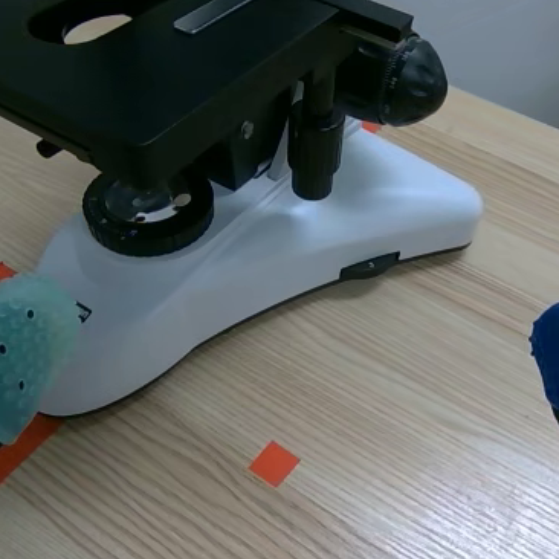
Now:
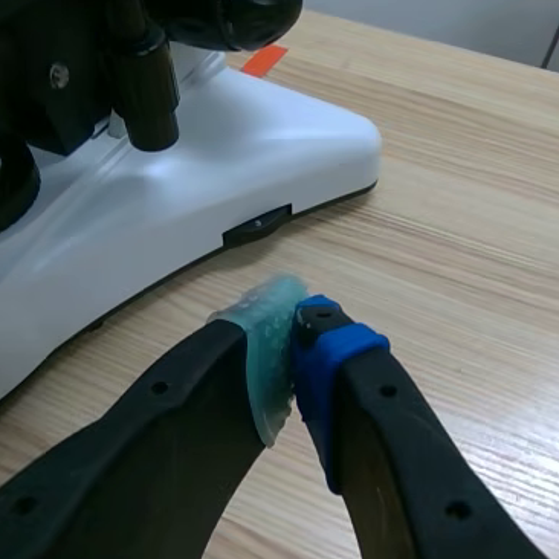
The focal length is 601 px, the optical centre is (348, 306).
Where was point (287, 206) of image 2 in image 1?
[396, 253]
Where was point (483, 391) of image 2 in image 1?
[546, 437]
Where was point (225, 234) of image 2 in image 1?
[342, 270]
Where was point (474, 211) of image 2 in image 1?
[552, 279]
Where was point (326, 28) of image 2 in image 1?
hidden
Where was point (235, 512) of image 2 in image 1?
[332, 504]
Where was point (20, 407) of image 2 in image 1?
[162, 388]
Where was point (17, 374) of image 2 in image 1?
[168, 362]
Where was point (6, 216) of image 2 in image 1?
[189, 235]
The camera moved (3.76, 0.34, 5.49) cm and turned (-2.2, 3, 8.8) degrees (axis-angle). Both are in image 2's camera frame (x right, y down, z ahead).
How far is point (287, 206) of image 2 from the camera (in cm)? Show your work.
Same point in image 1: (396, 253)
Lens distortion: small
Corrected for the turn = (396, 253) rotated by (2.2, -3, -8.8) degrees = (354, 226)
Parallax in x = 354 - 287 = 67 px
Pixels from centre = 354 - 348 = 6 px
Depth = (focal length * move right - pixels from centre * move ahead) / parallax = (601 * 3.76 - 6 * 5.49) / 67 = (2259.76 - 32.94) / 67 = 2226.82 / 67 = 33.2 cm
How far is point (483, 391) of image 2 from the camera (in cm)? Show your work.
Same point in image 1: (546, 437)
Lens distortion: small
Corrected for the turn = (546, 437) rotated by (2.2, -3, -8.8) degrees = (526, 383)
Parallax in x = 526 - 483 = 43 px
Pixels from centre = 526 - 348 = 178 px
Depth = (focal length * move right - pixels from centre * move ahead) / parallax = (601 * 3.76 - 178 * 5.49) / 43 = (2259.76 - 977.22) / 43 = 1282.54 / 43 = 29.8 cm
